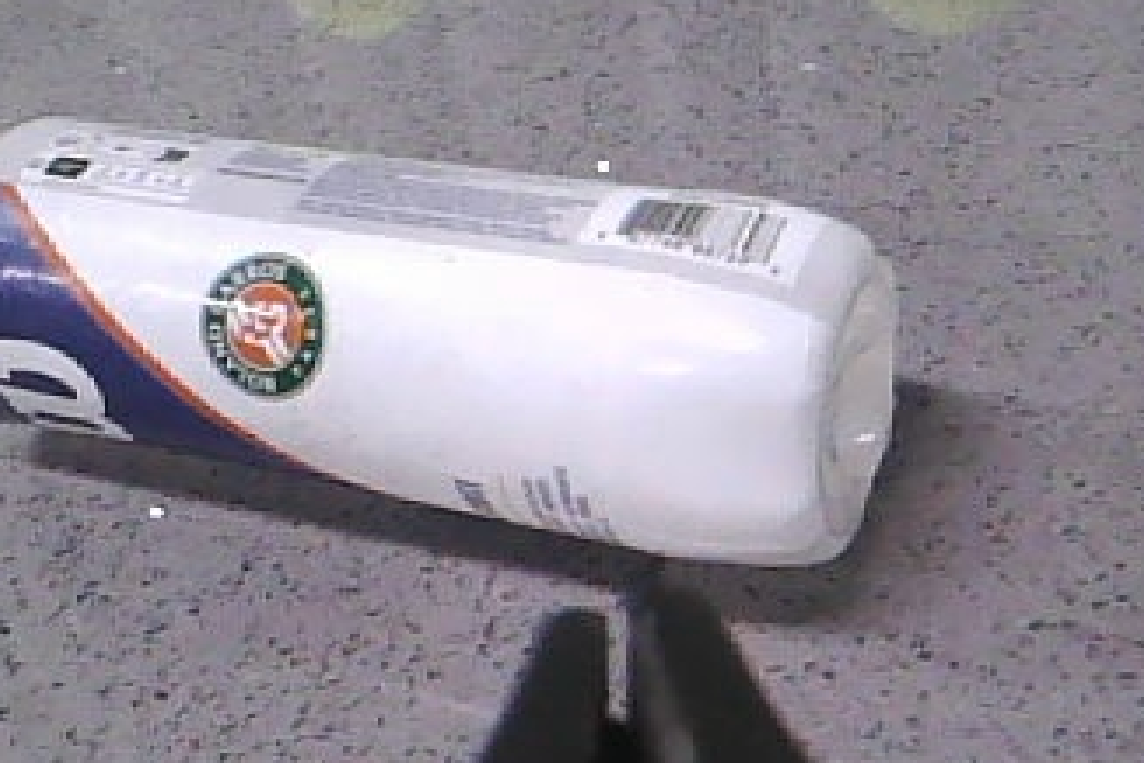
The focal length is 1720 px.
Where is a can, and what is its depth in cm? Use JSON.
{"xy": [652, 369], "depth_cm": 31.2}
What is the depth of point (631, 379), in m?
0.31
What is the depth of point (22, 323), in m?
0.36
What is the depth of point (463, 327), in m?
0.32
